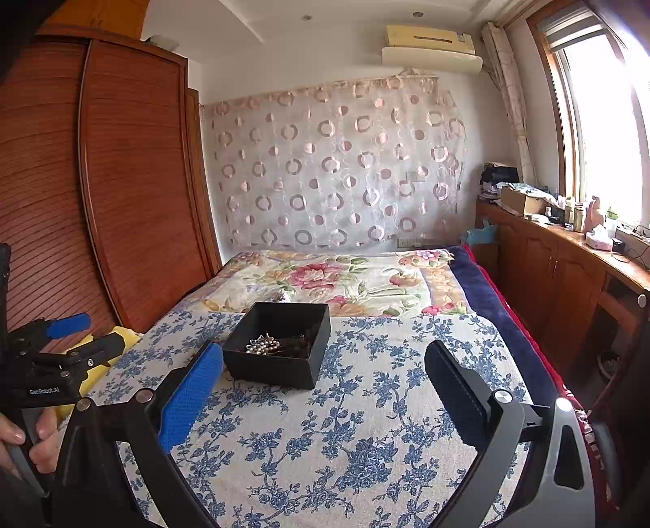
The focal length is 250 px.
### Given point (280, 487) and point (443, 239), return the one farther from the camera.
point (443, 239)

### Between point (256, 338) and point (138, 216), how much farther out is the latter?
0.475m

### Please tell me whether point (239, 477) or point (338, 240) is farther from the camera.
point (338, 240)

### What distance is point (284, 165) from the camera at?
2.024m

### Based on this photo, what's the distance between point (256, 338) and point (138, 216)?
0.935m

